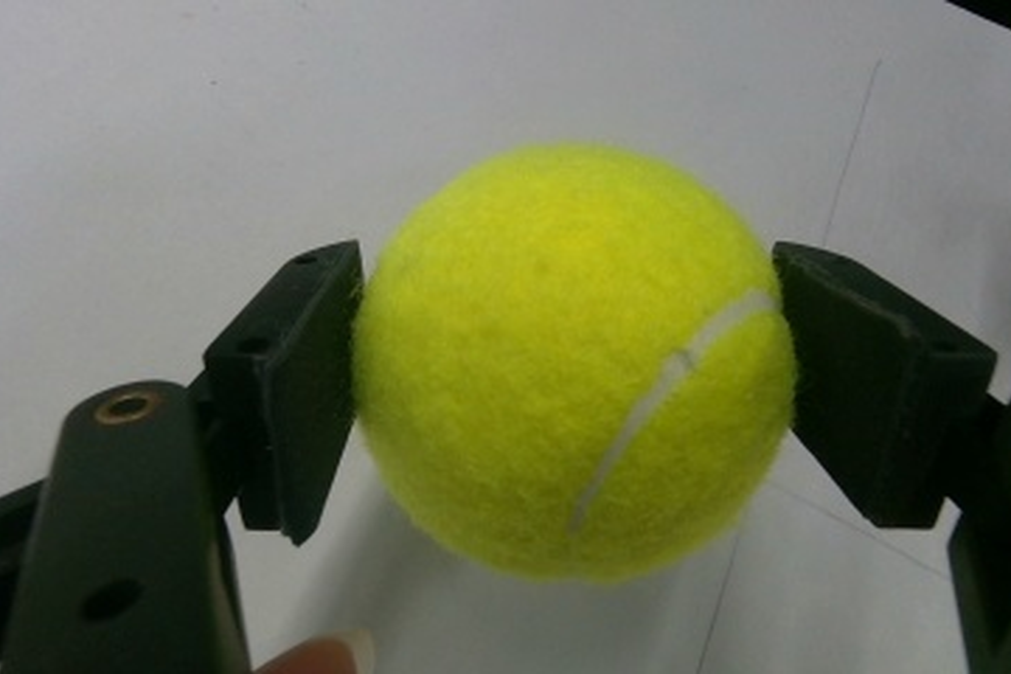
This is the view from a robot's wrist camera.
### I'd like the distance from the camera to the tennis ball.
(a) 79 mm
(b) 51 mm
a

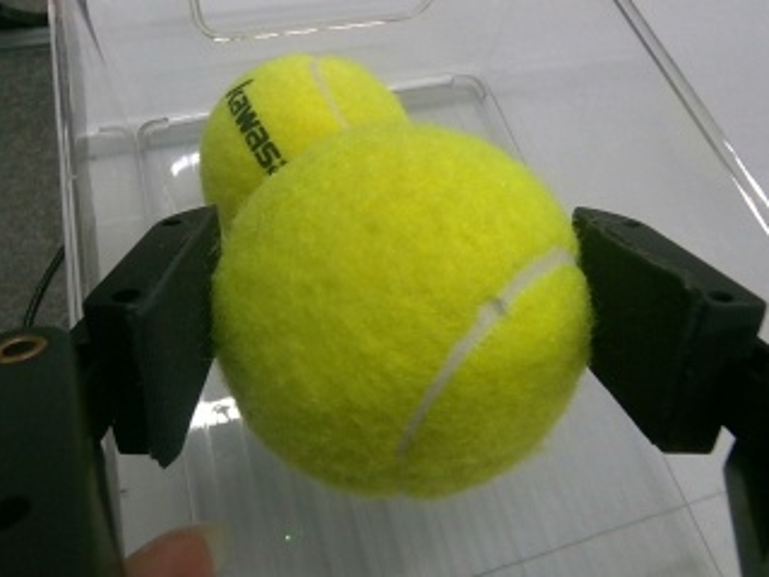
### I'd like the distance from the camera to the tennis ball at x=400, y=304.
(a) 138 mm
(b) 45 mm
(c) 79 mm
c

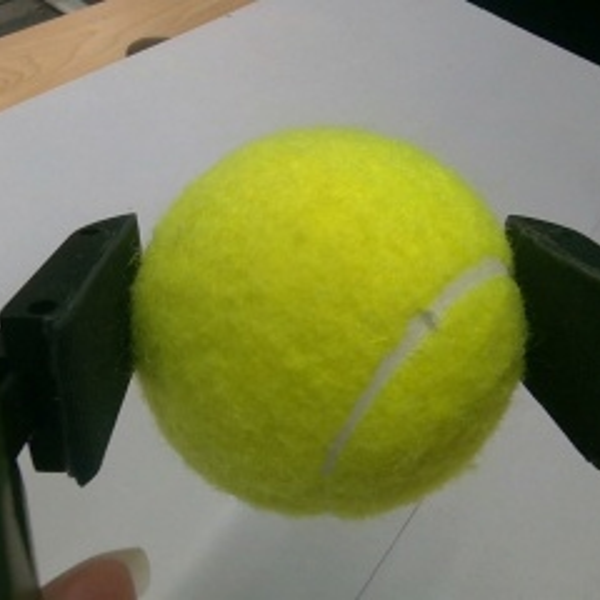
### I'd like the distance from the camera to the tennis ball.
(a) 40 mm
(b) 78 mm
b

